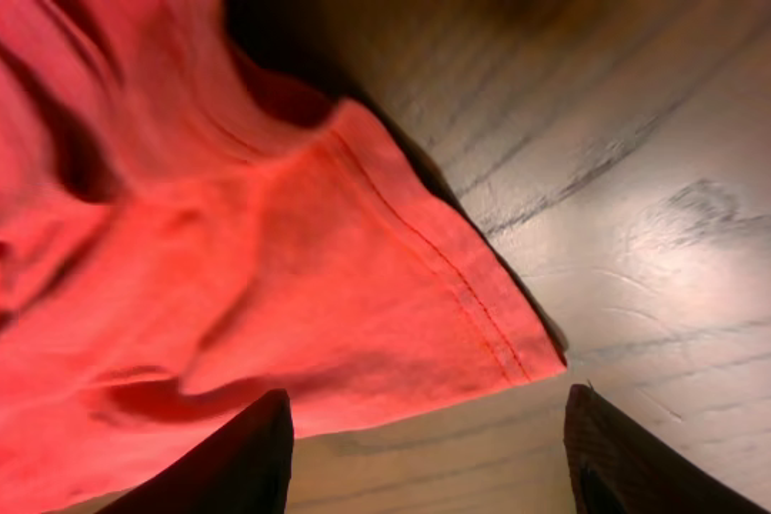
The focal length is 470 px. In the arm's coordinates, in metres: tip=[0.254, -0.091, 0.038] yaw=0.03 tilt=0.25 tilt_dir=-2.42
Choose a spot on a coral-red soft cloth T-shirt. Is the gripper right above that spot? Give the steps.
Coral-red soft cloth T-shirt: at (224, 257)
Where the gripper would land: (460, 275)
Offset right in the image ~ -0.080 m
Offset up in the image ~ -0.006 m (measured parallel to the ground, though from here the point appears above the landing spot)
Image right, in the arm's axes = (cos(yaw), sin(yaw)) = (cos(0.03), sin(0.03)) = (1.000, 0.030)
Image up, in the arm's axes = (-sin(yaw), cos(yaw)) = (-0.030, 1.000)
Move = offset right * image right + offset up * image up = -0.080 * (1.000, 0.030) + (-0.006) * (-0.030, 1.000) = (-0.080, -0.008) m
Target = tip + move = (0.254, -0.091) + (-0.080, -0.008) = (0.174, -0.099) m
Length of the move = sqrt((-0.080)**2 + (-0.008)**2) = 0.080 m
Lined up (within 0.02 m)? 0.080 >= 0.02, so no
